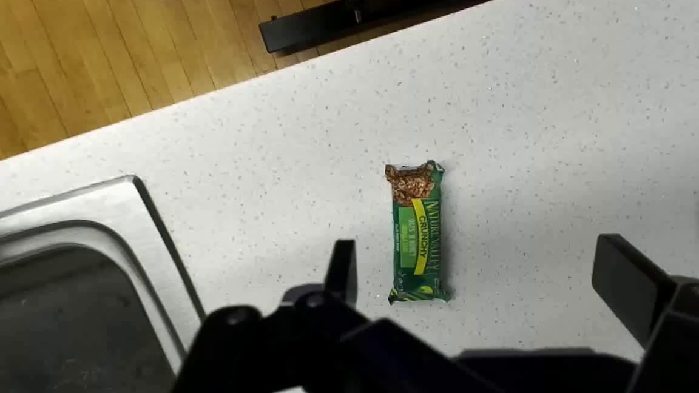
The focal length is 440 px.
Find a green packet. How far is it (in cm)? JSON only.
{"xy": [416, 181], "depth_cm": 36.3}
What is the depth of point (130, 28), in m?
1.133
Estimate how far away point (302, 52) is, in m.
1.175
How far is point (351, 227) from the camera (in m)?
0.389
